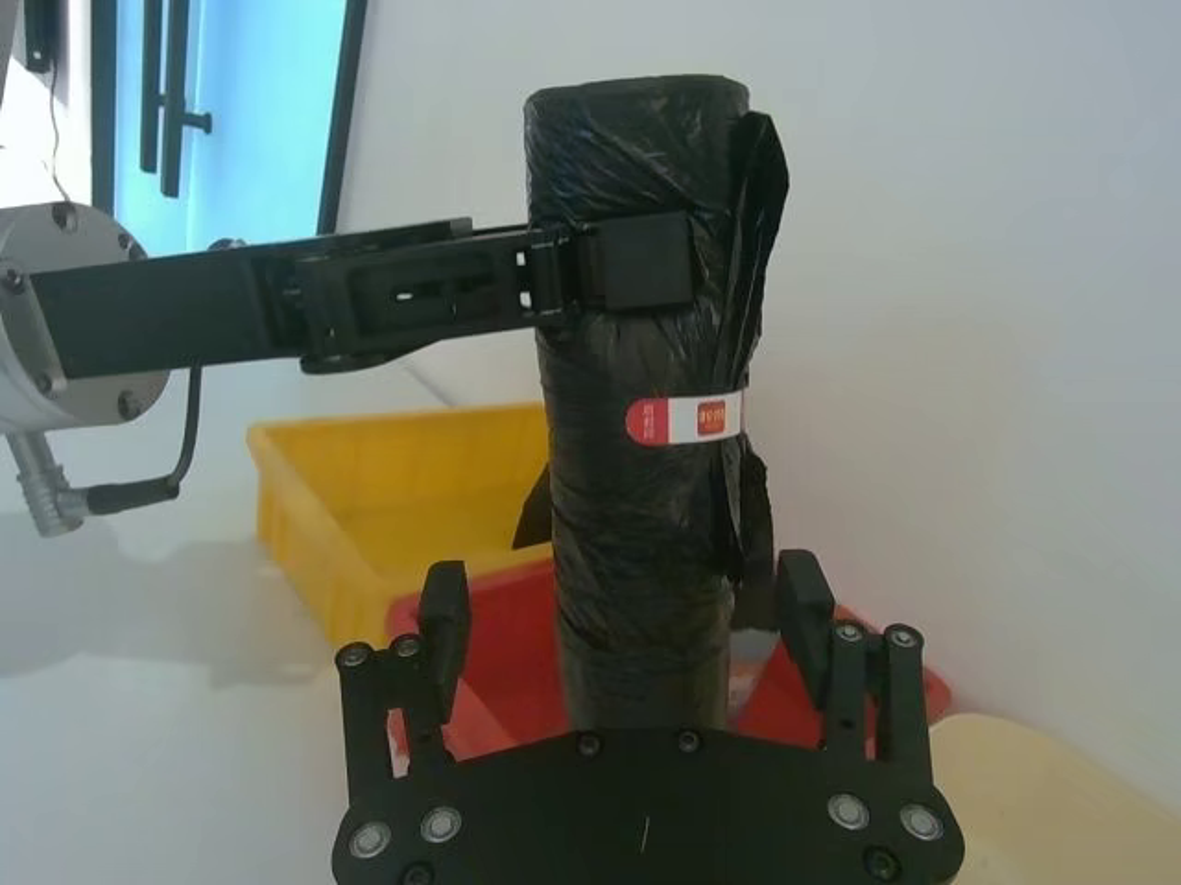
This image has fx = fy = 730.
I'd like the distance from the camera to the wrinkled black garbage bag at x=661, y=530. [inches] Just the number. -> 6.2
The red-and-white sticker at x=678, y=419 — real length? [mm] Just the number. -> 25
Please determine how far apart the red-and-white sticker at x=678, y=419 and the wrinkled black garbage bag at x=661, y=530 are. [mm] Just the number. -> 25
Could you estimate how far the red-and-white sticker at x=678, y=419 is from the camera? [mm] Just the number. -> 148
